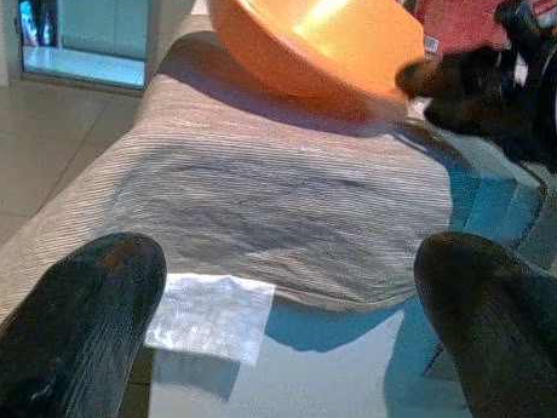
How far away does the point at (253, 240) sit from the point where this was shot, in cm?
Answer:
The point at (253, 240) sits about 27.1 centimeters away.
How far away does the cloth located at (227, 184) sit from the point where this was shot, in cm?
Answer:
The cloth located at (227, 184) sits about 25.0 centimeters away.
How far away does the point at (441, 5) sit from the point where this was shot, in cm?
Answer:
The point at (441, 5) sits about 54.0 centimeters away.
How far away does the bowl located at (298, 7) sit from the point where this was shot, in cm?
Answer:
The bowl located at (298, 7) sits about 39.3 centimeters away.
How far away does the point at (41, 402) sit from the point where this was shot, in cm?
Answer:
The point at (41, 402) sits about 5.5 centimeters away.
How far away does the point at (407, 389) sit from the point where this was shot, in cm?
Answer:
The point at (407, 389) sits about 38.2 centimeters away.
